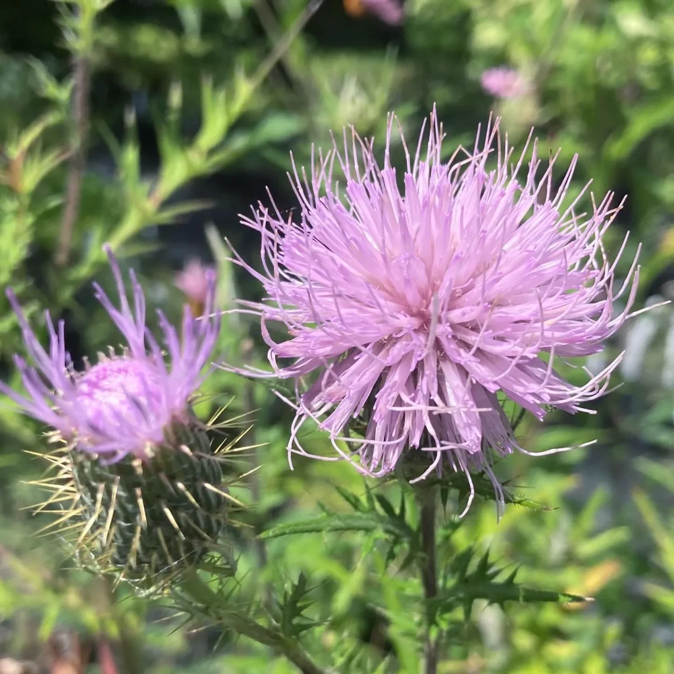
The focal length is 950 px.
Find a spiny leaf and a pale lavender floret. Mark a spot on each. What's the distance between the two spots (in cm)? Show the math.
Spiny leaf: pixel (340, 526), depth ≈ 11.5 cm
Pale lavender floret: pixel (436, 300), depth ≈ 10.7 cm
Difference in the image plane ≈ 2.9 cm
Depth difference = 11.5 - 10.7 = 0.8 cm
Distance = sqrt(difference in the image plane^2 + depth difference^2) = sqrt(2.9^2 + 0.8^2) = 3.0 cm
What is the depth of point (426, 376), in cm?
10.9
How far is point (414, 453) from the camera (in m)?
0.112
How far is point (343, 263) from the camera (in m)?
0.114
